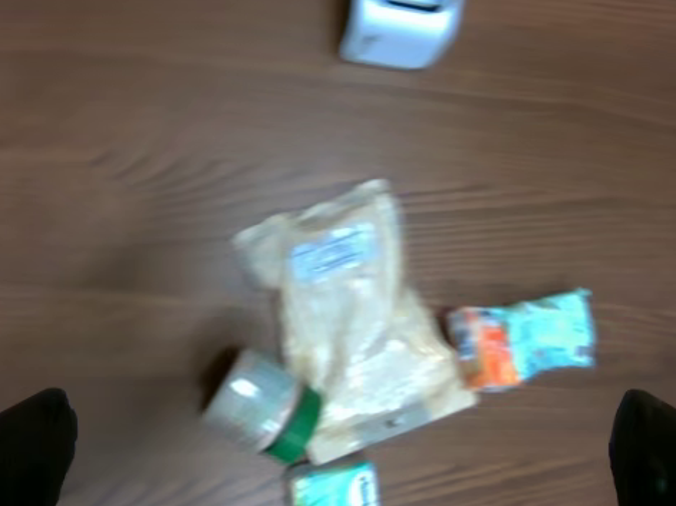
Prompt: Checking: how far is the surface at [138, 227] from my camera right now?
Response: around 40.1 cm

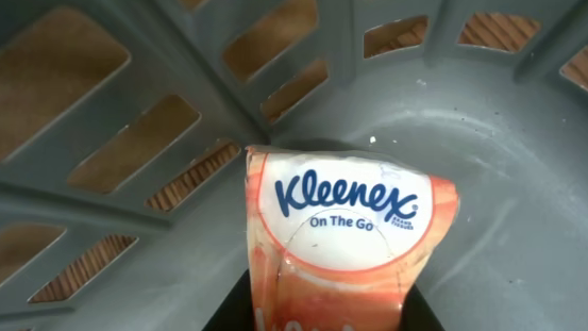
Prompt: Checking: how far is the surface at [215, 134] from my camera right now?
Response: around 8.8 cm

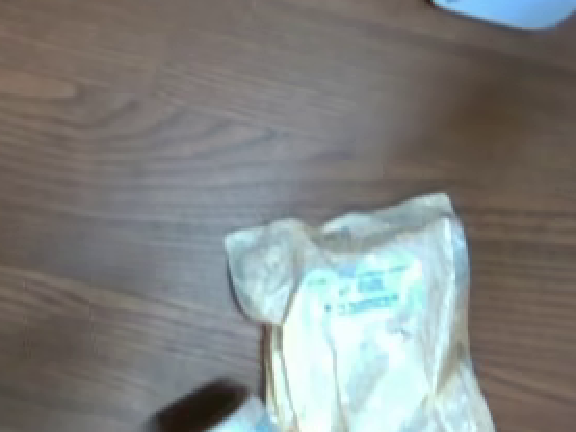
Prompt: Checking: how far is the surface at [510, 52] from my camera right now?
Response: around 50.1 cm

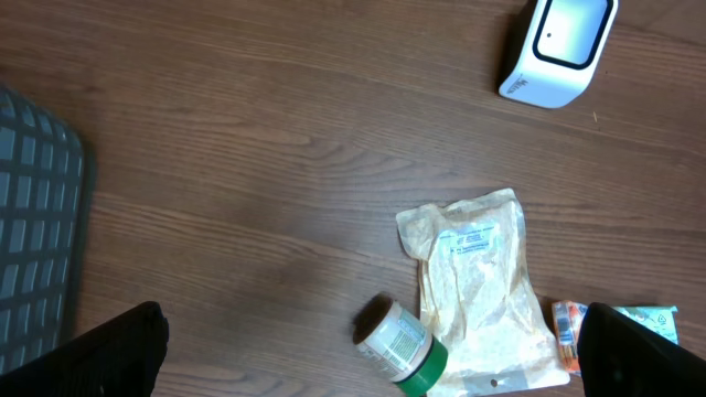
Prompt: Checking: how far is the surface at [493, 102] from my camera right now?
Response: around 46.2 cm

